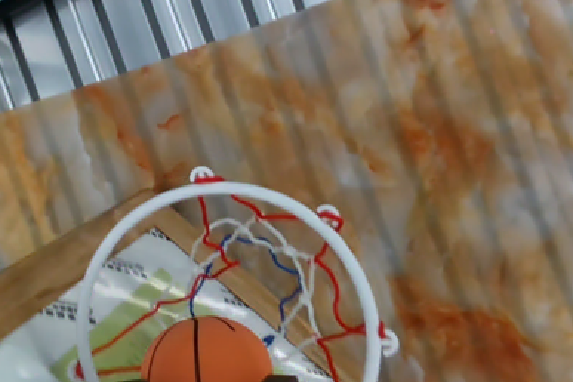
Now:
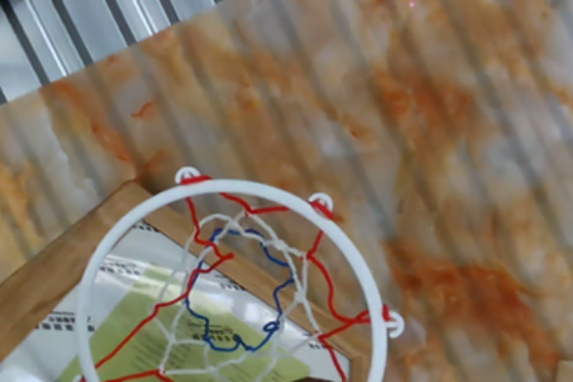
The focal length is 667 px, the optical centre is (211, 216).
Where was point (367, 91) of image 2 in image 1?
[389, 127]
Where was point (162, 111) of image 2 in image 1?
[187, 125]
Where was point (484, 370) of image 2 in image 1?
out of view
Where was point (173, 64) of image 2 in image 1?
[204, 81]
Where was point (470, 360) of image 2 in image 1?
out of view
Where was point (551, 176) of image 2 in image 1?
[564, 232]
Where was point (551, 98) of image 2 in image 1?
[570, 154]
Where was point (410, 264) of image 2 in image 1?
[415, 303]
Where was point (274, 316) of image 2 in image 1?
[274, 331]
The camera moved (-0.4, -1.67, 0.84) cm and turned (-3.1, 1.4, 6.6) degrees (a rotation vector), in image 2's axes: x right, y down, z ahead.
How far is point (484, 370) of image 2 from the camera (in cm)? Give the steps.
Same point in image 1: out of view, so can't triangulate
Depth ≈ 55.9 cm
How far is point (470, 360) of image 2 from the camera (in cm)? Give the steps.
Same point in image 1: out of view, so can't triangulate
Depth ≈ 56.0 cm
